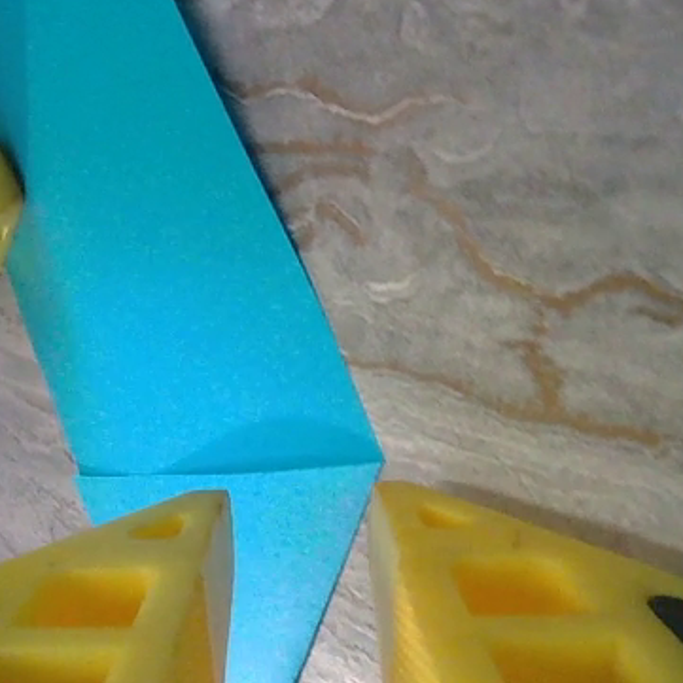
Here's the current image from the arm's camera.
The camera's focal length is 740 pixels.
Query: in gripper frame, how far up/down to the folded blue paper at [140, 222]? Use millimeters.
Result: up: 22 millimeters
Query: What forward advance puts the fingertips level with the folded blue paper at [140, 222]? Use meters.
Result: 0.045 meters
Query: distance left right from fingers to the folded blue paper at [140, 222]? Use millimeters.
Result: left: 27 millimeters
